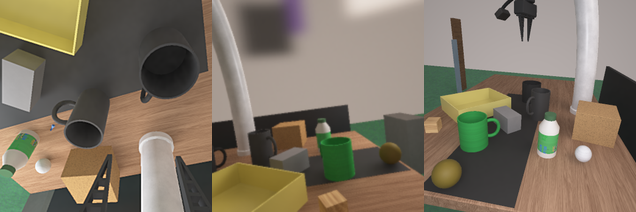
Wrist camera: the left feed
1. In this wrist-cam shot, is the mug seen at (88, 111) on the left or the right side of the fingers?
left
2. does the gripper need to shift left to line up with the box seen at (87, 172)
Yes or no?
yes
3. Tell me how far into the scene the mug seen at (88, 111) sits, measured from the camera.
13.7 in
